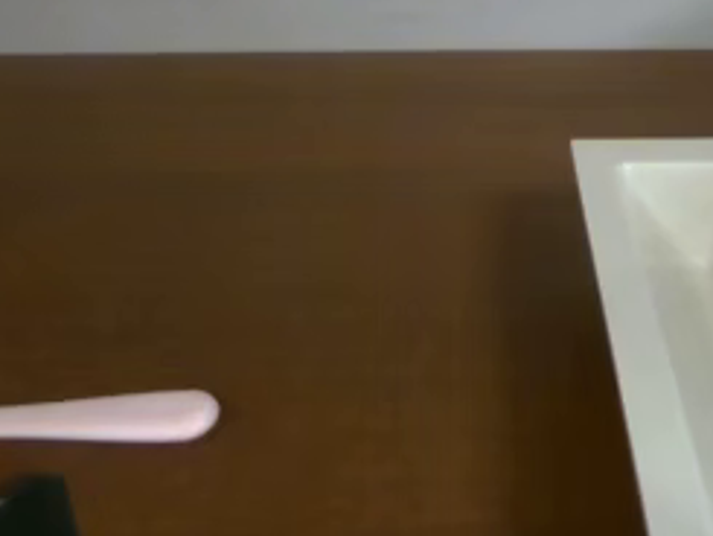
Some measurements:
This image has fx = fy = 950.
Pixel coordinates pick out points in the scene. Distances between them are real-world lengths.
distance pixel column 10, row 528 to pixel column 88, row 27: 22.4 inches.
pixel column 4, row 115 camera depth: 22.3 inches.
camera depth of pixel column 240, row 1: 23.6 inches.
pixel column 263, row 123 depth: 21.1 inches.
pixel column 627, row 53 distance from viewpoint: 22.9 inches.
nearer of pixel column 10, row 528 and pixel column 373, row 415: Pixel column 10, row 528.
